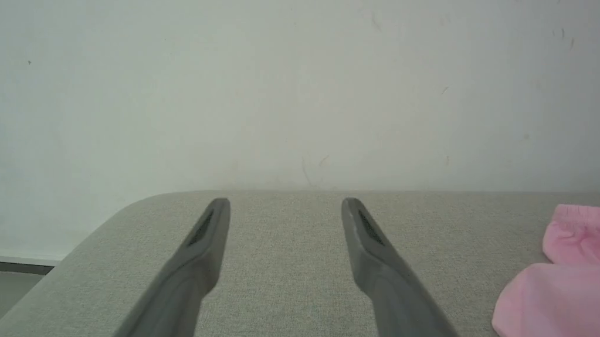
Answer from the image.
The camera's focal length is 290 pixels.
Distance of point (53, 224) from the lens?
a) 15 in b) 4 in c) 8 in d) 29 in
d)
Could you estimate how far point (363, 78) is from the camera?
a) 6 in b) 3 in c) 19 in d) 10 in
c)
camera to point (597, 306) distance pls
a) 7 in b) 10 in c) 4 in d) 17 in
a)
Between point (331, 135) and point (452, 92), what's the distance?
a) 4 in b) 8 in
b)
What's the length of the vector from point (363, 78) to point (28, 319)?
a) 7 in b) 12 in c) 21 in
c)
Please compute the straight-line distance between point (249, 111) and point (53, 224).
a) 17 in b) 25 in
b)
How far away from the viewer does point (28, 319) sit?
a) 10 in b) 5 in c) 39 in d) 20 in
a)
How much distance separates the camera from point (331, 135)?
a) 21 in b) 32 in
a)
